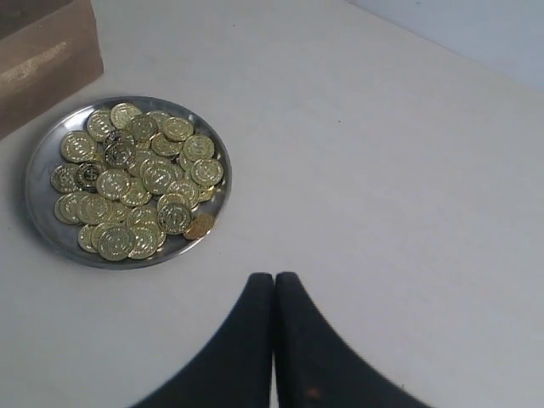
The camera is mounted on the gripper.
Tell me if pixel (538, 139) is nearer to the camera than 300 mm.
No.
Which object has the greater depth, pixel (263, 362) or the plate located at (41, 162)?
My answer is the plate located at (41, 162).
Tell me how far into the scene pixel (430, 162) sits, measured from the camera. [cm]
It's about 50.5 cm away.
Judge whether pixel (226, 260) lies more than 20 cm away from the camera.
Yes.
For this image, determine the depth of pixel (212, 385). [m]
0.066 m or so.
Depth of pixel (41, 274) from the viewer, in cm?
About 36.5 cm from the camera.
